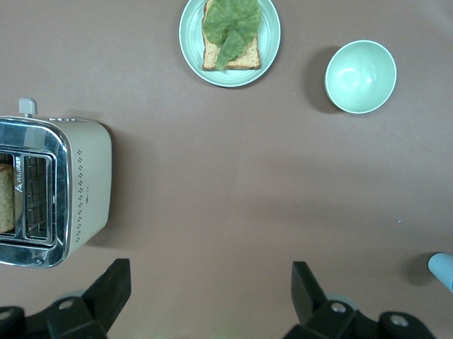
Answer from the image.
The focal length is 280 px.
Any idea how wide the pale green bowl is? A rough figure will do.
Just about 5 inches.
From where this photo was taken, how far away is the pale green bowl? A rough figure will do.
22 inches.
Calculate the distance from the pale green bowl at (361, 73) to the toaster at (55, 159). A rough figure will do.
About 23 inches, straight-line.
